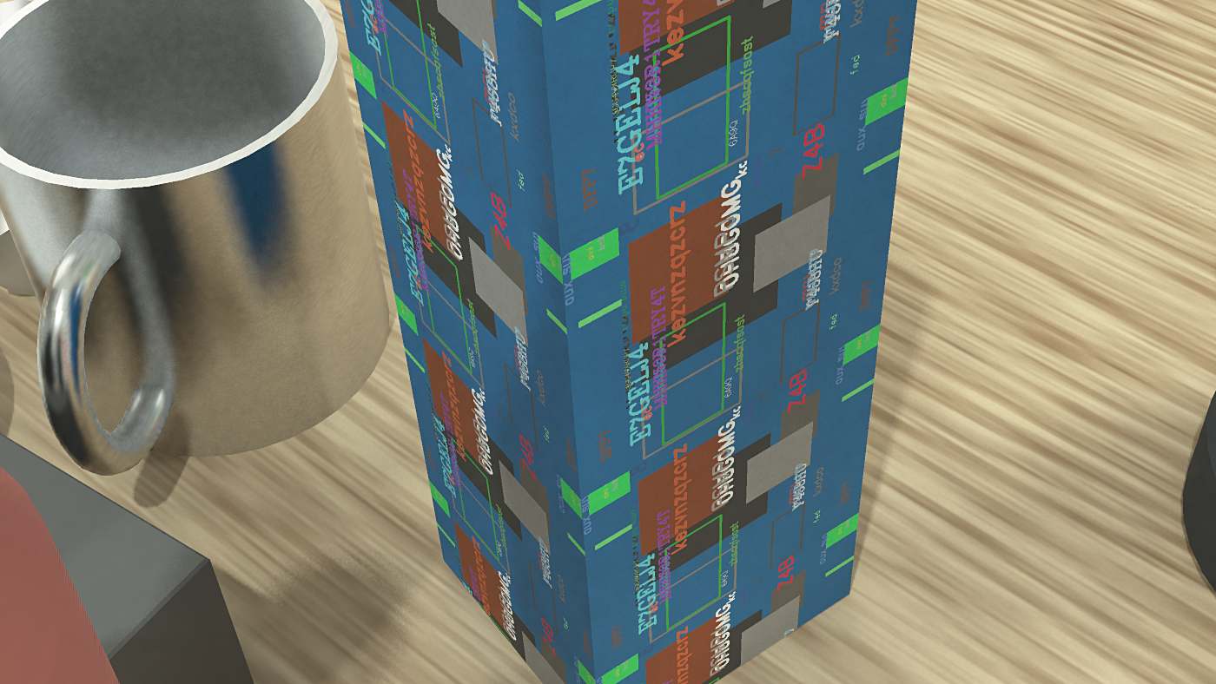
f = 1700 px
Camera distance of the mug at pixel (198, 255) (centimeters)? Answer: Roughly 39.5 cm.
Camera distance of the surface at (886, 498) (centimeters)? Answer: Roughly 42.8 cm.
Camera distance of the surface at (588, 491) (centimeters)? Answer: Roughly 31.2 cm.
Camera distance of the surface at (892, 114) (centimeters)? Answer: Roughly 29.8 cm.
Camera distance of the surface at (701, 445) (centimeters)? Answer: Roughly 32.7 cm.
